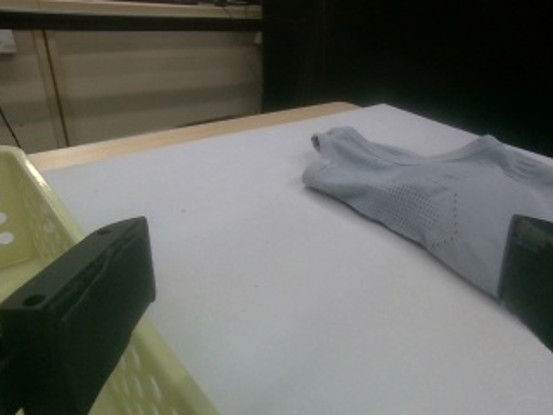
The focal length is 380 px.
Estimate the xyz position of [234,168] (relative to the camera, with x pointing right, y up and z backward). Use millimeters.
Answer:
(-48, 45, -432)

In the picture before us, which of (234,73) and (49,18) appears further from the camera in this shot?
(234,73)

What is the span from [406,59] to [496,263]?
101.5 centimetres

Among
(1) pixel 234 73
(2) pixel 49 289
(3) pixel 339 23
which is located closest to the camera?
(2) pixel 49 289

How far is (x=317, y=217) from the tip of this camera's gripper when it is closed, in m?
0.247

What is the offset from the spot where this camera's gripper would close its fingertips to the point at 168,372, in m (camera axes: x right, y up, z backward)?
(-0.046, -0.043, -0.003)

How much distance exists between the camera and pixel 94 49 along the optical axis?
1350 millimetres

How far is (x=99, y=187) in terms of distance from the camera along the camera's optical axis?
372mm

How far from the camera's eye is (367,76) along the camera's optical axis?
1315 millimetres

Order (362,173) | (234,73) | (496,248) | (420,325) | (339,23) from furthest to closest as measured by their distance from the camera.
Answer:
(234,73), (339,23), (362,173), (496,248), (420,325)

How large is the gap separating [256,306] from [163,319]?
6.0 cm

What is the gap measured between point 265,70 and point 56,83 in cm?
87.7

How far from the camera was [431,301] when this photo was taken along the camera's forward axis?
0.888 feet

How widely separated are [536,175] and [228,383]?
323mm

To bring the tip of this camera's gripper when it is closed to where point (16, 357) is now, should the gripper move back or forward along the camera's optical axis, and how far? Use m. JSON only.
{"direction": "back", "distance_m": 0.055}

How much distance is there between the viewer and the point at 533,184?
13.31 inches

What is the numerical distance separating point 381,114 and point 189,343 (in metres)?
0.559

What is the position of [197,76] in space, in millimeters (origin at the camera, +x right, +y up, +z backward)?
(-342, 571, -1648)

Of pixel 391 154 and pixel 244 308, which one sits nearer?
pixel 244 308

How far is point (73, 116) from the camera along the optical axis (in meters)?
1.405

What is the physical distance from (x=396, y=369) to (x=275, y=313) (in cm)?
8.2

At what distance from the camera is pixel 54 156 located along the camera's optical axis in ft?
1.550

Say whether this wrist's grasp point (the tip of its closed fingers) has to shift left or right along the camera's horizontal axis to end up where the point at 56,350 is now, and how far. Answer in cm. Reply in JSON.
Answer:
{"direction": "left", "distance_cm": 4.7}

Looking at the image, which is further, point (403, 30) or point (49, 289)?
point (403, 30)

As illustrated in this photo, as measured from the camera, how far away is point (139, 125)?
5.186 feet

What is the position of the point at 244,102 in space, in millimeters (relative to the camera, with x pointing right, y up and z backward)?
(-157, 521, -1873)

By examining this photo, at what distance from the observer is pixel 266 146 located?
0.496m
